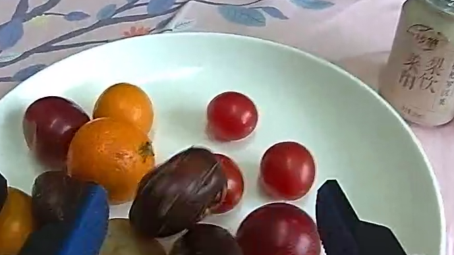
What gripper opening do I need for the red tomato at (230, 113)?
3 cm
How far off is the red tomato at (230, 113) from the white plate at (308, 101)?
6 cm
